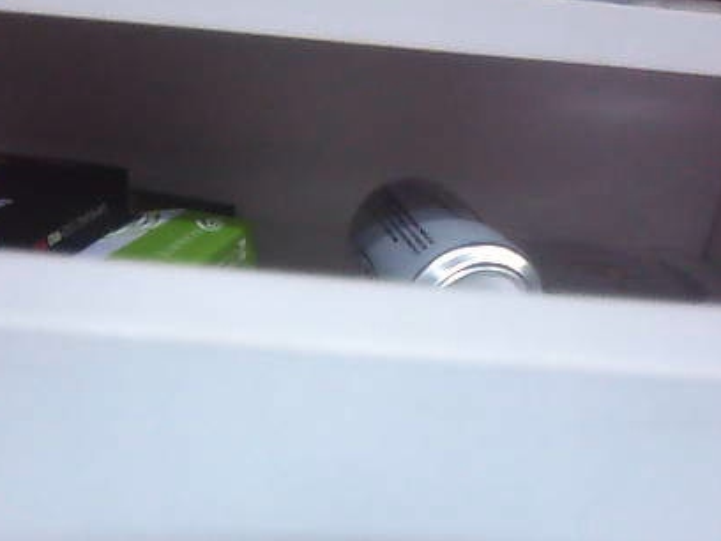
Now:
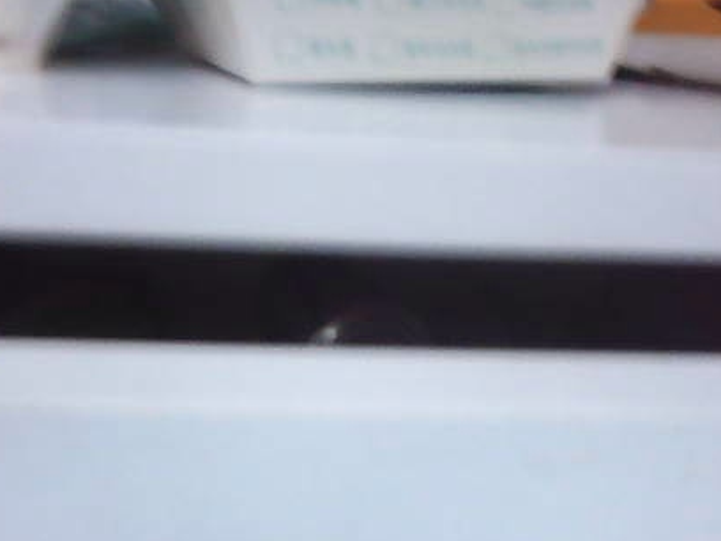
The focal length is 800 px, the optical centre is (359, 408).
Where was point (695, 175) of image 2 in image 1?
[645, 24]
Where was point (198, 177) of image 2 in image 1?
[369, 13]
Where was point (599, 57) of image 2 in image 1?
out of view
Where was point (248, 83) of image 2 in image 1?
out of view
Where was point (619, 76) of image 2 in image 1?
out of view
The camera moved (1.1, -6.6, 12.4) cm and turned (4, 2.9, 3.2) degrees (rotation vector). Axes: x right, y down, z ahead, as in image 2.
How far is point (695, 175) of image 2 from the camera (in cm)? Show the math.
Match in image 1: (645, 24)
Lens distortion: small
With the camera's turn undone = (645, 24) rotated by (-4, -2.9, -3.2) degrees = (573, 83)
Shift in x = 573 - 695 = -122 px
Pixels from centre = 573 - 359 = 214 px
Depth = (focal length * move right - pixels from centre * move ahead) / shift = (800 * 1.1 - 214 * 12.4) / (-122) = (880 - 2653.6) / (-122) = -1773.6 / (-122) = 14.5 cm
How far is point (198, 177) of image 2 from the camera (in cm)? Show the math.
Match in image 1: (369, 13)
Lens distortion: small
With the camera's turn undone = (369, 13) rotated by (-4, -2.9, -3.2) degrees = (309, 81)
Shift in x = 309 - 198 = 111 px
Pixels from centre = 309 - 359 = -50 px
Depth = (focal length * move right - pixels from centre * move ahead) / shift = (800 * 1.1 - (-50) * 12.4) / 111 = (880 - (-620)) / 111 = 1500 / 111 = 13.5 cm
